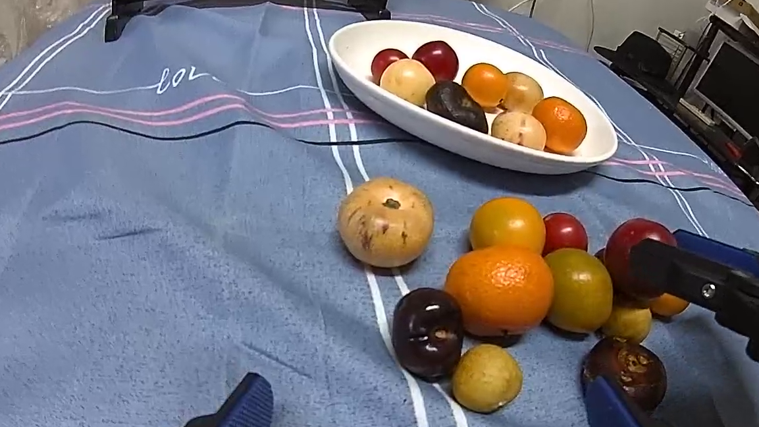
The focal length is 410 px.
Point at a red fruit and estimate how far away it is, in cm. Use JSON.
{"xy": [436, 56], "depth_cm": 30.0}
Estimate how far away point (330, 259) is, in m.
0.179
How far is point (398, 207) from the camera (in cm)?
17.9
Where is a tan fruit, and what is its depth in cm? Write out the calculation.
Location: (386, 220)
Edge pixels: (340, 207), (430, 237)
Apparent size = √((430 − 340)² + (237 − 207)²) = 95 px
Physical size ≈ 4.1 cm
Depth = focal length × physical size / apparent size = 410 × 4.1 / 95 = 17.7 cm
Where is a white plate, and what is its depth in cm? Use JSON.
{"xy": [353, 47], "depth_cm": 31.0}
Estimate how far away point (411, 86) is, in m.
0.258
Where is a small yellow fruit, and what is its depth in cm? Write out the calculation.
Location: (488, 377)
Edge pixels: (461, 404), (510, 355)
Apparent size = √((510 − 461)² + (404 − 355)²) = 69 px
Physical size ≈ 2.5 cm
Depth = focal length × physical size / apparent size = 410 × 2.5 / 69 = 14.9 cm
